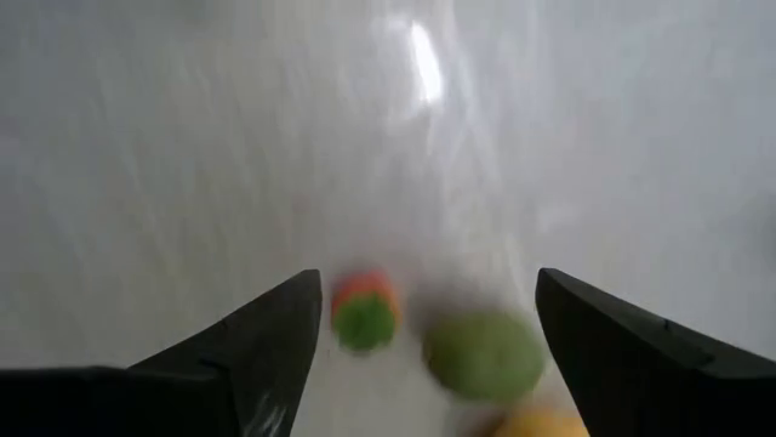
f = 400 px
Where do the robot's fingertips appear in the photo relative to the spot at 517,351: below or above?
The robot's fingertips appear above the spot at 517,351 in the photo.

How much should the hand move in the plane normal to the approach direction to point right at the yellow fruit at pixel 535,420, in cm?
Shift 7.2 centimetres to the right and 13.2 centimetres down.

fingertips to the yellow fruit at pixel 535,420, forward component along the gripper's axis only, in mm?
Estimated 76 millimetres.

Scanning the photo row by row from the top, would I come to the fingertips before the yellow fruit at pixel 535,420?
Yes.

